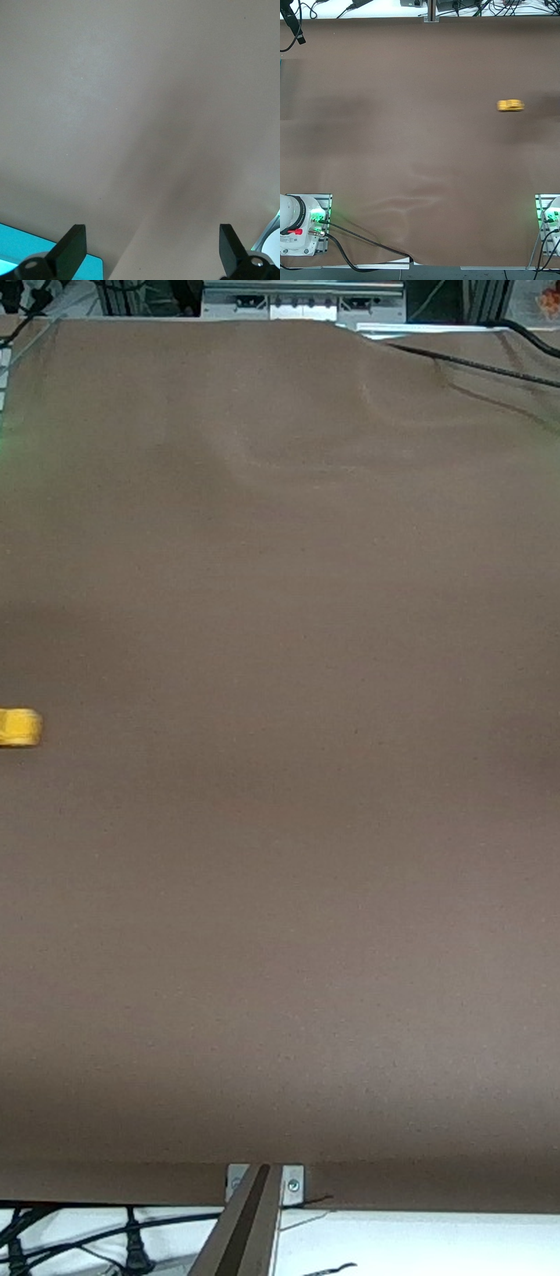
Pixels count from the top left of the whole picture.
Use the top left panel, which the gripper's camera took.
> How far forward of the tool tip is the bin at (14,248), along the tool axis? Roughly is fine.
11 in
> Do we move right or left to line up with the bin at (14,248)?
left
